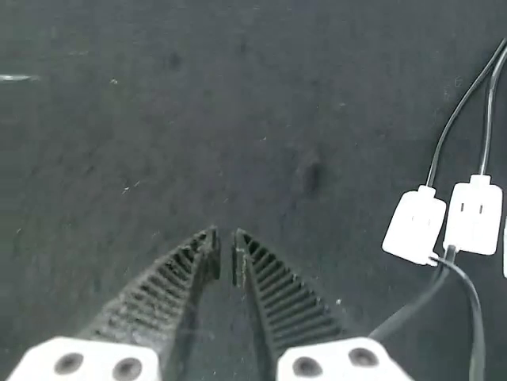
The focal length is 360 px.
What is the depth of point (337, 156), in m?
0.285
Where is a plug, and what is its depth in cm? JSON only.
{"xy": [414, 228], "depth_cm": 27.9}
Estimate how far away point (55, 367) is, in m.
0.071
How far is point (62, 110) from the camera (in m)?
0.296
